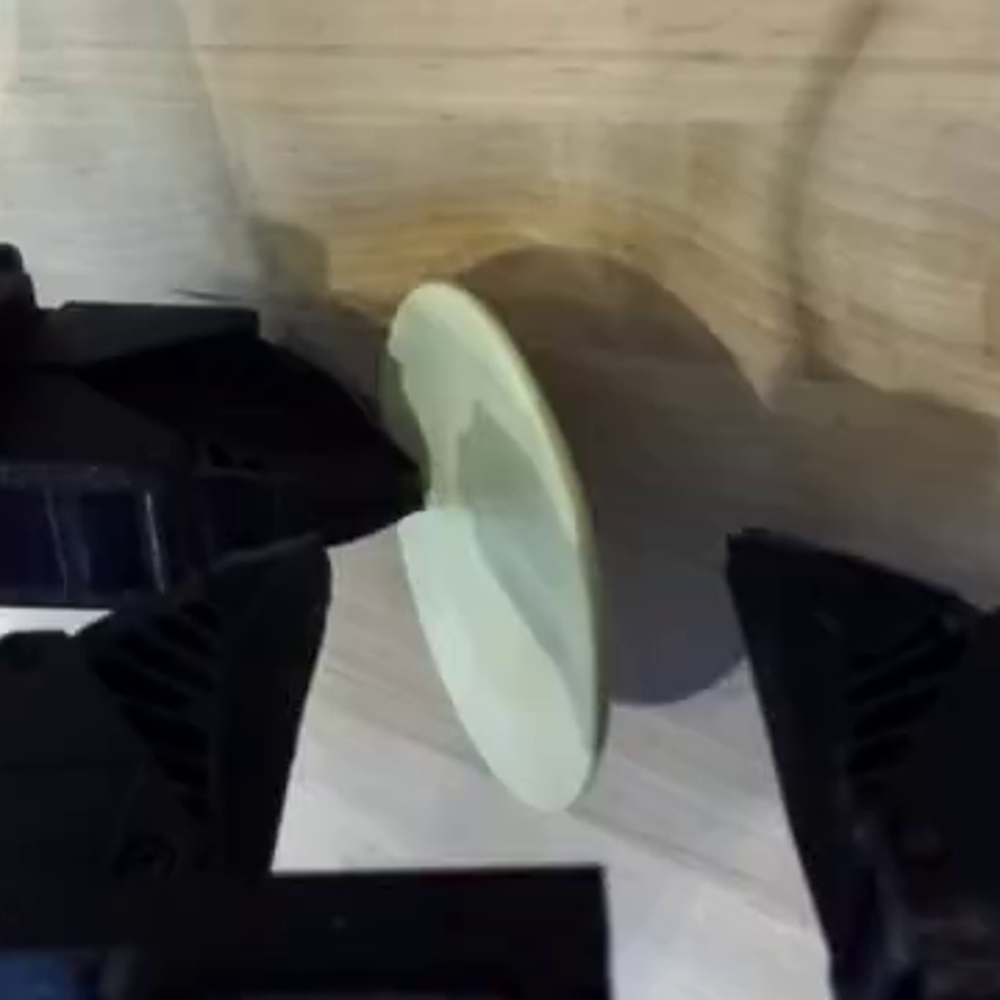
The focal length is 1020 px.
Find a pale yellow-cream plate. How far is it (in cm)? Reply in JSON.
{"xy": [498, 543], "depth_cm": 22.1}
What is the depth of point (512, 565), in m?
0.21
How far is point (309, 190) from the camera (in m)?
0.25
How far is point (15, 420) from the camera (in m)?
0.22
